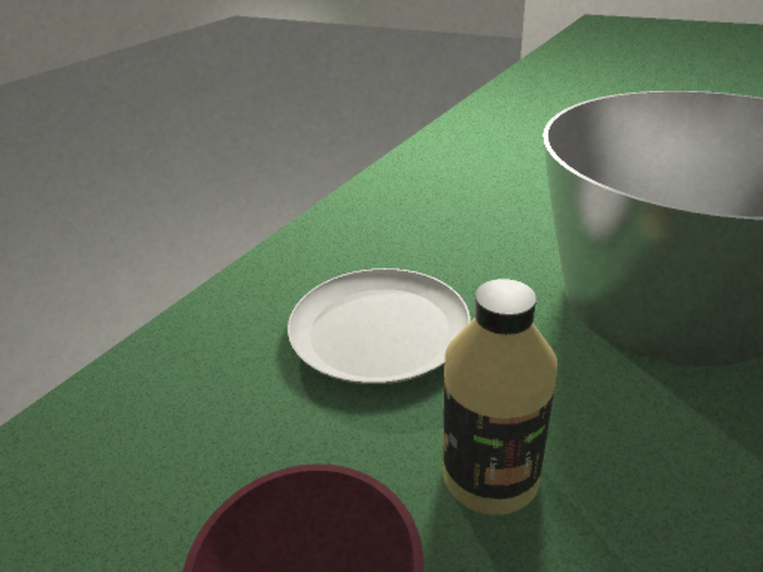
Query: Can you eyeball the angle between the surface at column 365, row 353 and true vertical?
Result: About 90 degrees
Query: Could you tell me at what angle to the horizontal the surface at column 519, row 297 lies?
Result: About 0 degrees
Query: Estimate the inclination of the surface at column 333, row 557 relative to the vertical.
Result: About 90 degrees
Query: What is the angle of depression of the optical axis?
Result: About 35 degrees
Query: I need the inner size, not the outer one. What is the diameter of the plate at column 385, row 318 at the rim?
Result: About 0.146 meters
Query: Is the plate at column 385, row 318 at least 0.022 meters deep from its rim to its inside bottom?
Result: No
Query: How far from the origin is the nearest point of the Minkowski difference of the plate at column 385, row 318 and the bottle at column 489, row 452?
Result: About 0.056 meters
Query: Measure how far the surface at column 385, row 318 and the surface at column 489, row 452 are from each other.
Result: About 0.205 meters
